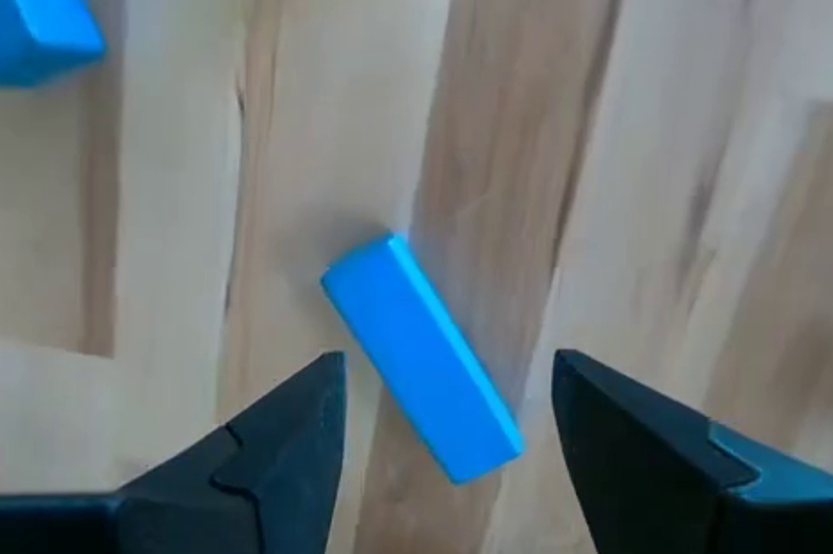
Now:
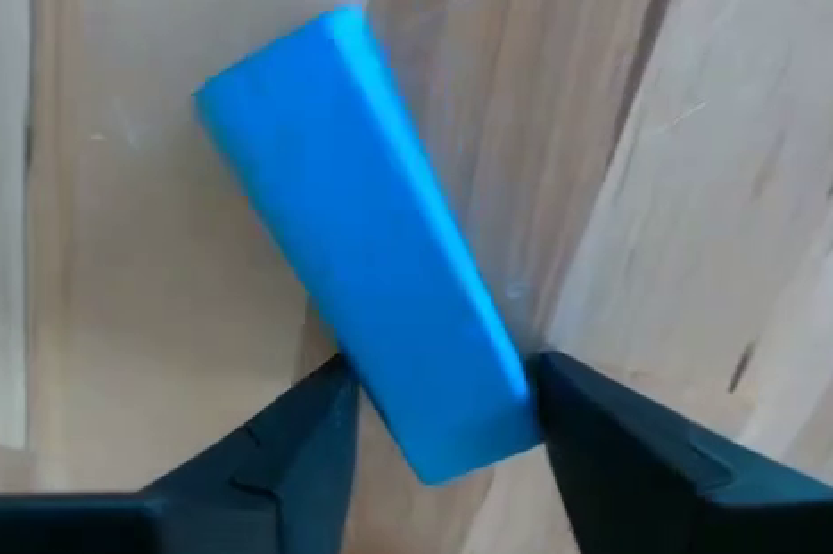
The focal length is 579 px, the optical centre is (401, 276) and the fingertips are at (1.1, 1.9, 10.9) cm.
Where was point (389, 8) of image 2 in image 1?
[422, 222]
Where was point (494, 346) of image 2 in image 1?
[490, 405]
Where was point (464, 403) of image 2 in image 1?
[477, 429]
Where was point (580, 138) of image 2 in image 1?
[531, 279]
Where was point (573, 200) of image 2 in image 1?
[531, 313]
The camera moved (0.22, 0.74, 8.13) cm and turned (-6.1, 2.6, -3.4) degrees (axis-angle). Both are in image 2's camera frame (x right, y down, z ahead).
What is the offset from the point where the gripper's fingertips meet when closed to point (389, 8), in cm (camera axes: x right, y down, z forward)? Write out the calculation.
In image 1: (422, 222)
Lens distortion: small
With the camera's turn undone = (422, 222) rotated by (6.1, -2.6, 3.4) degrees = (401, 160)
Disparity in y = 160 − 8 = 152 px
Pixels from centre = 160 − 276 = -116 px
Depth = (focal length × move down − pixels from centre × move ahead) ÷ disparity = (579 × 0.74 − (-116) × 8.13) ÷ 152 = (428.46 − (-943.08)) ÷ 152 = 1371.54 ÷ 152 = 9.0 cm
Right of the camera = (x − centre x) × depth ÷ focal length = (389 − 401) × 9.0 ÷ 579 = -0.2 cm
Down from the camera = (y − centre y) × depth ÷ focal length = (8 − 276) × 9.0 ÷ 579 = -4.2 cm
Offset = (right, down, depth) − fingertips = (-0.2, -4.2, 9.0) − (1.1, 1.9, 10.9) = (-1.3, -6.1, -1.9) cm
Is that point where the fingertips would close? no
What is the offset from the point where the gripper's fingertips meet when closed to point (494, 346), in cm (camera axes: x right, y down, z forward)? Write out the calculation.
In image 1: (490, 405)
Lens distortion: small
With the camera's turn undone = (490, 405) rotated by (6.1, -2.6, 3.4) degrees = (456, 345)
Disparity in x = 456 − 494 = -38 px
Pixels from centre = 456 − 401 = 55 px
Depth = (focal length × move right − pixels from centre × move ahead) ÷ disparity = (579 × 0.22 − 55 × 8.13) ÷ (-38) = (127.38 − 447.15) ÷ (-38) = -319.77 ÷ (-38) = 8.4 cm
Right of the camera = (x − centre x) × depth ÷ focal length = (494 − 401) × 8.4 ÷ 579 = 1.3 cm
Down from the camera = (y − centre y) × depth ÷ focal length = (346 − 276) × 8.4 ÷ 579 = 1.0 cm
Offset = (right, down, depth) − fingertips = (1.3, 1.0, 8.4) − (1.1, 1.9, 10.9) = (0.2, -0.9, -2.5) cm
Is that point where the fingertips would close? maybe
